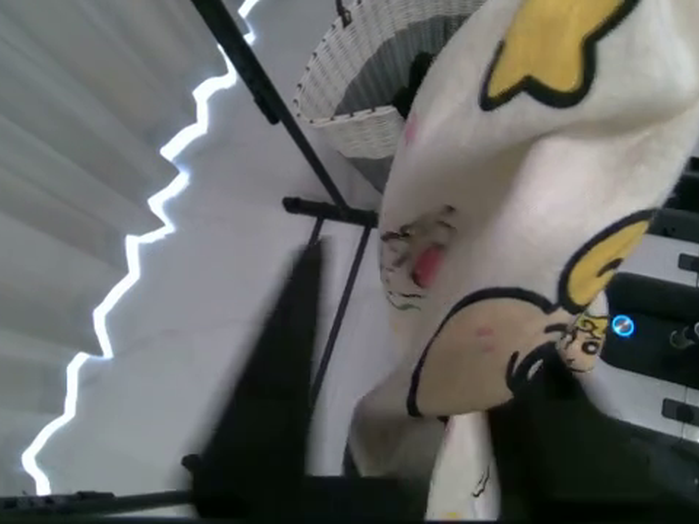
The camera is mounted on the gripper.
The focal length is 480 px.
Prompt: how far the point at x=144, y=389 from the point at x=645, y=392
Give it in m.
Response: Straight line: 1.242 m.

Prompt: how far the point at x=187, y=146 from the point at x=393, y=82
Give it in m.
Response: Straight line: 0.737 m.

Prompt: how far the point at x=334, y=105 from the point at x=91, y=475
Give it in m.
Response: Straight line: 1.110 m.

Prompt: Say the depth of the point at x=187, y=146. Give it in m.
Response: About 1.554 m from the camera.

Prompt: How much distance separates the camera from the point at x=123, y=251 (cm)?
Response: Close to 142.0 cm.

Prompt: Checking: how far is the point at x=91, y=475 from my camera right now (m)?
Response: Around 1.214 m.

